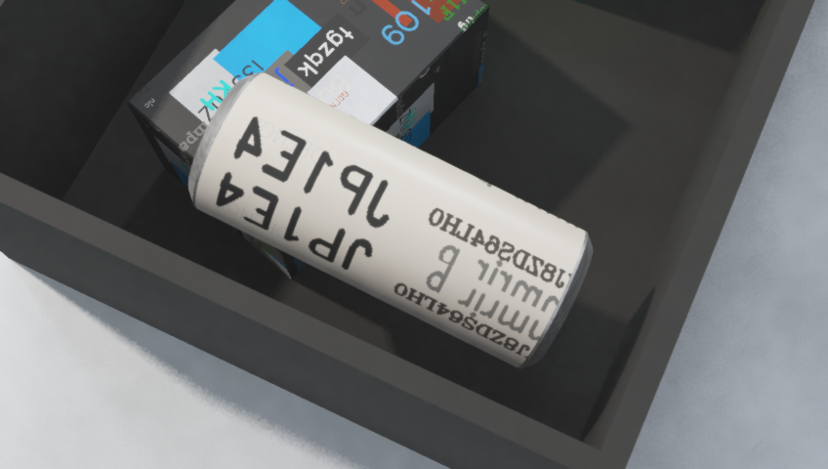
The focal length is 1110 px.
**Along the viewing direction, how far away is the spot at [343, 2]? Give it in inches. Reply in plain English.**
The spot at [343, 2] lies at roughly 17.2 inches from the camera.

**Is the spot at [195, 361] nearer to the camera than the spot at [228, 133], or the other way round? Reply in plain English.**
Of the spot at [228, 133] and the spot at [195, 361], the lower depth value goes to the spot at [228, 133].

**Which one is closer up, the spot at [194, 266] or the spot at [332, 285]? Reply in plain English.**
Looking at the spot at [194, 266] and the spot at [332, 285], the camera sits closer to the spot at [194, 266].

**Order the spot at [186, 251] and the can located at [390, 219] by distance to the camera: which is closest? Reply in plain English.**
Looking at the spot at [186, 251] and the can located at [390, 219], the camera sits closer to the can located at [390, 219].

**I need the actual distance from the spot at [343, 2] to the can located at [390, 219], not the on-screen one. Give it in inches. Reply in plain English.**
Measured point to point, the spot at [343, 2] and the can located at [390, 219] are 4.6 inches apart.

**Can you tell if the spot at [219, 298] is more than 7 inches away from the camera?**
Yes

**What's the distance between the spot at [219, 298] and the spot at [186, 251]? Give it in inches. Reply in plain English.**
The real-world distance between the spot at [219, 298] and the spot at [186, 251] is approximately 5.3 inches.

